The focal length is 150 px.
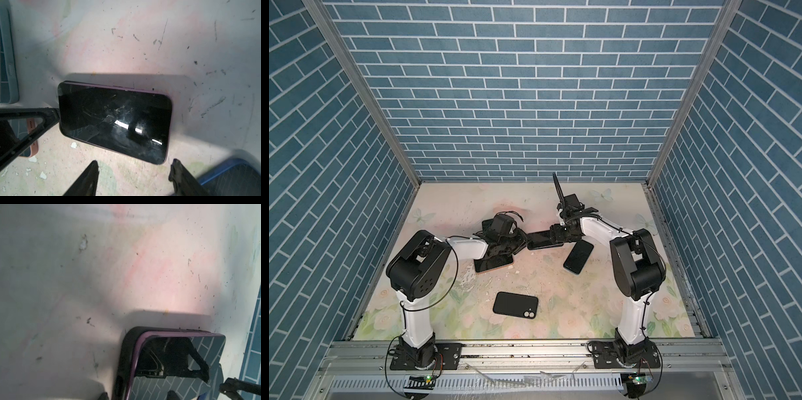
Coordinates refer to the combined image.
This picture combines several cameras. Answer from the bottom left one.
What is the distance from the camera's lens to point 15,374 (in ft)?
0.20

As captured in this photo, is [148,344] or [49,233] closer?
[49,233]

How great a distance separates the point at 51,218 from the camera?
2.58 inches

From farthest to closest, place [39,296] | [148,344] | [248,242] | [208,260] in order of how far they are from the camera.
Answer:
[248,242] → [208,260] → [148,344] → [39,296]

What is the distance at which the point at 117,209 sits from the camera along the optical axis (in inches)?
3.39

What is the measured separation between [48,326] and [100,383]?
0.153 feet

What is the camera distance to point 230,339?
0.31 metres

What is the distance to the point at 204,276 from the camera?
0.18 m

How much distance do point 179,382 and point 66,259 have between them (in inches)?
4.91

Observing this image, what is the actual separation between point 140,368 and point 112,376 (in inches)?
0.77

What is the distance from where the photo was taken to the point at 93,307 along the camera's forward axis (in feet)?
0.27

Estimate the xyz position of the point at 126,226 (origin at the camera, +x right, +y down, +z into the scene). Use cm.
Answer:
(-0.2, -4.2, 9.1)

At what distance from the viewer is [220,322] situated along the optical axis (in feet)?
0.80

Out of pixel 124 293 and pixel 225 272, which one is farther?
pixel 225 272

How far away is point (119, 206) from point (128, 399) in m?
0.11

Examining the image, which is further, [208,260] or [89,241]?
[208,260]

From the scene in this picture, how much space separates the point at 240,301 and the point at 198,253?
0.838 feet

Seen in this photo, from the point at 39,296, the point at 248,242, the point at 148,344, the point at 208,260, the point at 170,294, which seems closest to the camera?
the point at 39,296

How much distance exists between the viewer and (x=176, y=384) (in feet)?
0.40

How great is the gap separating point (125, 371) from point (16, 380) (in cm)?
5.3

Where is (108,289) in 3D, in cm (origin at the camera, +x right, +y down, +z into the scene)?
(-1.2, -0.6, 8.7)

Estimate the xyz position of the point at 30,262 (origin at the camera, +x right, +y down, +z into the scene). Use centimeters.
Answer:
(-4.0, -1.4, 6.2)

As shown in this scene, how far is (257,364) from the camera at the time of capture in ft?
1.64
